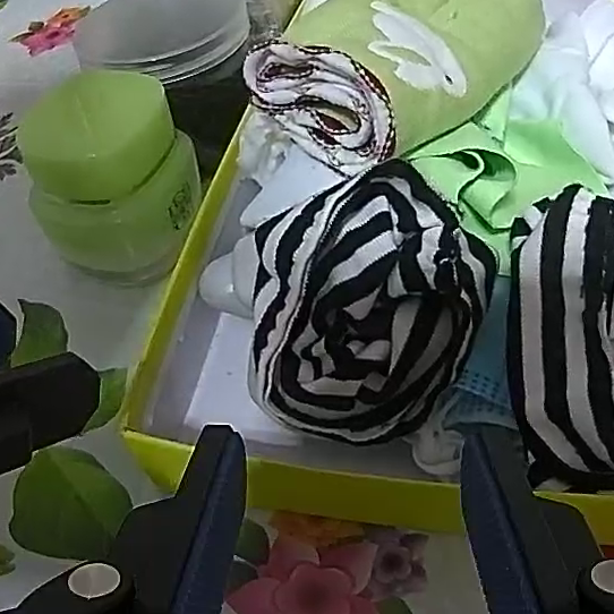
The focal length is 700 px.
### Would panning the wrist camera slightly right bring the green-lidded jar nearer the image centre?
no

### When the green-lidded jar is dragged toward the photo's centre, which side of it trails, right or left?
left

